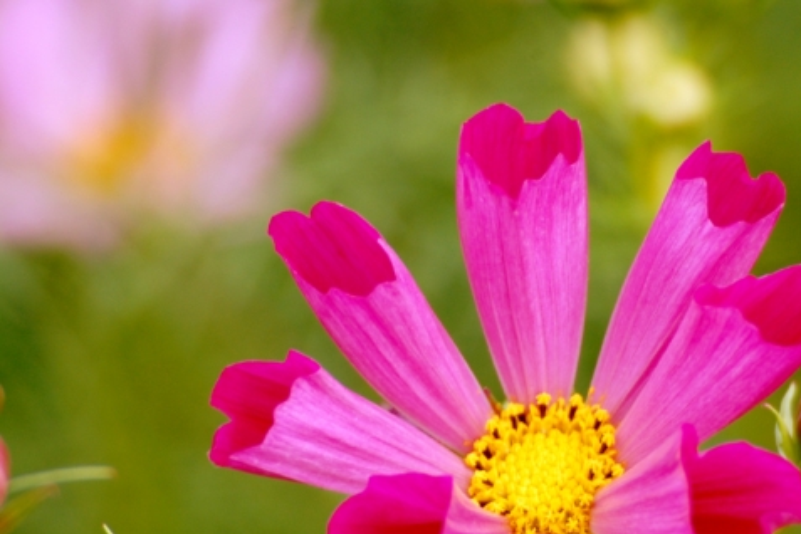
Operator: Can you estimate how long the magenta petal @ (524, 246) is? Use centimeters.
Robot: ~3.1 cm
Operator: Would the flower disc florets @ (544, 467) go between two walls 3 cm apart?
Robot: yes
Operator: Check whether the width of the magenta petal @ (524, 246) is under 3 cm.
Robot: yes
